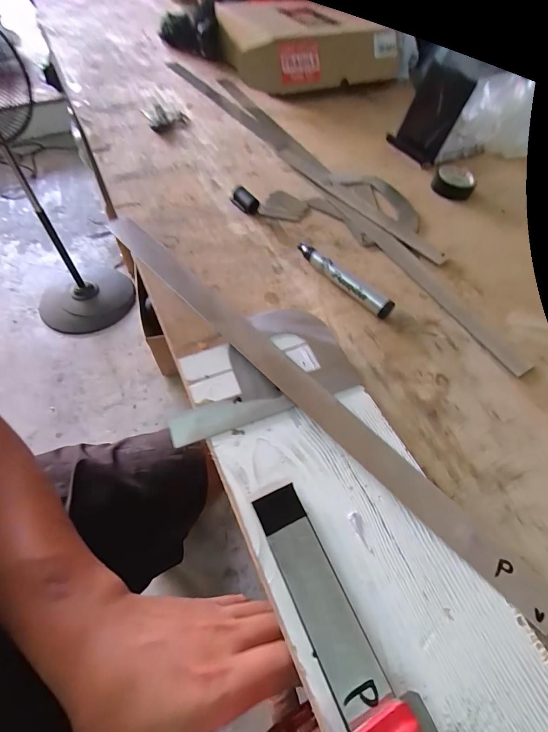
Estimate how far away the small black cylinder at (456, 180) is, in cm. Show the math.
Opposite edges: (434, 174), (474, 190)
Physical span ≈ 5.4 cm
Apparent span = sqrt((474 - 434)^2 + (190 - 174)^2) = 43 px
Focal length ≈ 340 px
Depth = focal length * physical span / apparent span = 340 * 5.4 / 43 = 42.7 cm
